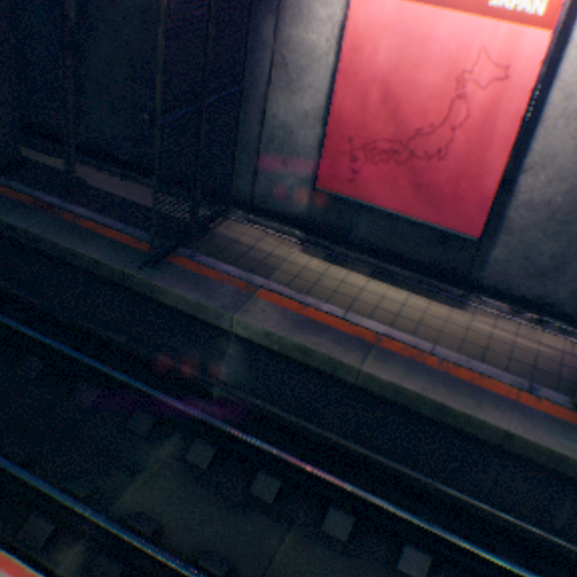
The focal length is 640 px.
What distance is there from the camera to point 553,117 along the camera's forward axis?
9046 mm

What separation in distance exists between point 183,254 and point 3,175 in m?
4.22

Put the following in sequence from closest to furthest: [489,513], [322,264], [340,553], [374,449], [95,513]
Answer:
[95,513], [340,553], [489,513], [374,449], [322,264]

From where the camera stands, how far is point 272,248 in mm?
11203

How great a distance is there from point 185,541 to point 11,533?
2.03 metres

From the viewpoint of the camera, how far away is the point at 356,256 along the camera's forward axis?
36.8 feet

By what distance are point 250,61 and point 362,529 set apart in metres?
7.33

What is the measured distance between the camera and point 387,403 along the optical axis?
9.10m

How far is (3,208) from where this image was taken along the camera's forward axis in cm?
1098

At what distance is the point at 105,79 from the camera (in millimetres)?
11866

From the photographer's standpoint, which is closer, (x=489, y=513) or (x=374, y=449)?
(x=489, y=513)

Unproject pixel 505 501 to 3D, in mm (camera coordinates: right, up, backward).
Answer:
(2806, -2772, -8680)

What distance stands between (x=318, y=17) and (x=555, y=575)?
8.29 metres

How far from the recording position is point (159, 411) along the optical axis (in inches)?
360

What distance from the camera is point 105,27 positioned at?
11.4 meters

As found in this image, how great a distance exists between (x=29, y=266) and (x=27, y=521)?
484 cm

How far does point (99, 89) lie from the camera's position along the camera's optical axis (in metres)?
12.0

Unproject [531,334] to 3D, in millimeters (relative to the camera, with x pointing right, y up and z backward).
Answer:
(3731, -700, -10228)

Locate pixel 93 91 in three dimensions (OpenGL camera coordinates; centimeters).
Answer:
(-380, 382, -1212)

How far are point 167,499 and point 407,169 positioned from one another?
224 inches

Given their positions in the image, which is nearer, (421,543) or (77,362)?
(421,543)

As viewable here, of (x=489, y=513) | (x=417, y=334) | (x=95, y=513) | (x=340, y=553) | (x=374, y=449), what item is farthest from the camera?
(x=417, y=334)

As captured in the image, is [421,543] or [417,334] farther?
[417,334]
